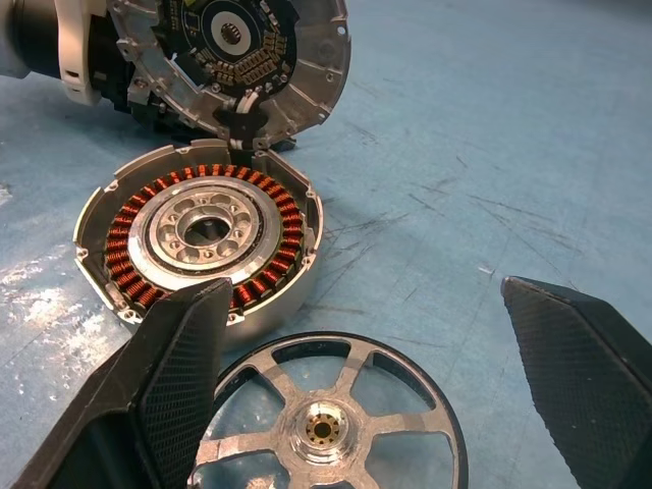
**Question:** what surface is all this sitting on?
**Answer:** It's a scuffed, scratched blue surface.

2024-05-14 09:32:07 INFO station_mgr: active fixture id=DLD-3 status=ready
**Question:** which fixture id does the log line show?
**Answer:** DLD-3

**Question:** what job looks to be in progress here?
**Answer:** It looks like a motor unit is being assembled or taken apart.

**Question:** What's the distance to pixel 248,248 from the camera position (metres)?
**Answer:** 0.150

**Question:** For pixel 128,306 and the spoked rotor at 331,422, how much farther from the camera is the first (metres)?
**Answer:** 0.025

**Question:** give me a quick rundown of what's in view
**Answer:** A round housing with a ring of copper windings sits left of center, with a spoked metal wheel with a dark rim in front of it. Behind the housing is a larger assembly with an open round face showing a dark circuit board. Two dark gripper fingers come in from the lower left and the right.

